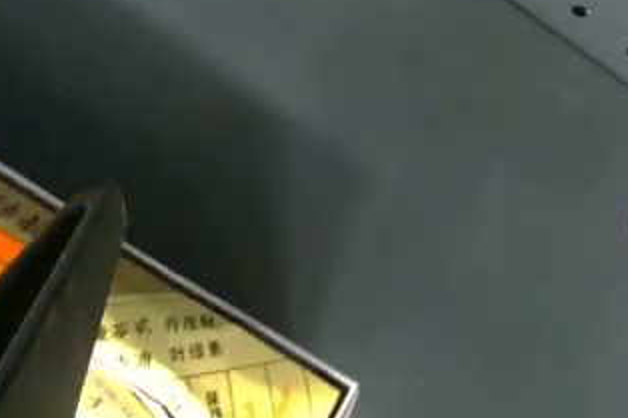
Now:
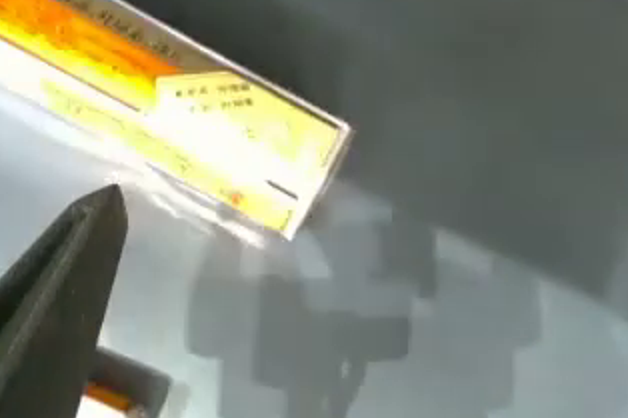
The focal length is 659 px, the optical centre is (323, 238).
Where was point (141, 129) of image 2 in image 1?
hidden
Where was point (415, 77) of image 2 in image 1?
[433, 233]
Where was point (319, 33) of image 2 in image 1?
[309, 160]
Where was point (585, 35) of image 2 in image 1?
out of view
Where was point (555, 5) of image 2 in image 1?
[624, 138]
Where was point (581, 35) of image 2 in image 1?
out of view
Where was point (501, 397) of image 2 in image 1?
out of view
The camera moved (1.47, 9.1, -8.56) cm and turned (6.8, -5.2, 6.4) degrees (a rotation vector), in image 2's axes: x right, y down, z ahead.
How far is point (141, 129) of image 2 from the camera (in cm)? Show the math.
In image 1: hidden, so can't triangulate
Depth by eye ~ 22.5 cm
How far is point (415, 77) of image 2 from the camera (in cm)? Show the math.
In image 1: (433, 233)
Lens distortion: small
Corrected for the turn = (433, 233) rotated by (-6.8, 5.2, -6.4) degrees = (499, 296)
Disparity in y = 296 - 77 = 219 px
Pixels from centre = 296 - 238 = 58 px
Depth = (focal length * move down - pixels from centre * move ahead) / disparity = (659 * 9.1 - 58 * (-8.56)) / 219 = (5996.9 - (-496.48)) / 219 = 6493.38 / 219 = 29.7 cm
